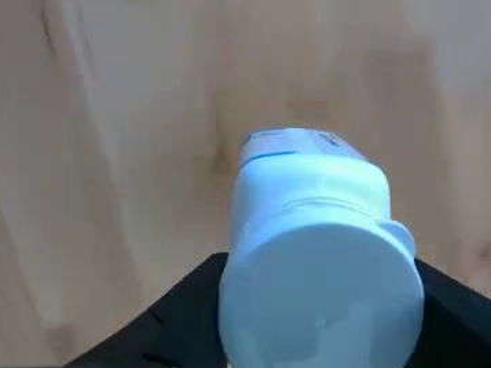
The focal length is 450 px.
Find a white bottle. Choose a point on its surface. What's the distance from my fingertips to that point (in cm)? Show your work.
Where the fingertips would meet: at (326, 283), depth ≈ 10.9 cm
White bottle: at (319, 316), depth ≈ 7.9 cm
Forward = object depth - fingertip depth = 7.9 - 10.9 = -3.0 cm
Right of the fingertips ≈ -0.4 cm
Down from the fingertips ≈ 0.1 cm
Total distance = √(forward² + right² + down²) = √((-3.0)² + (-0.4)² + 0.1²) = 3.0 cm
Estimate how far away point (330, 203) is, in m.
0.084
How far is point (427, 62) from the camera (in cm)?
18.6
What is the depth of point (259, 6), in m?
0.175
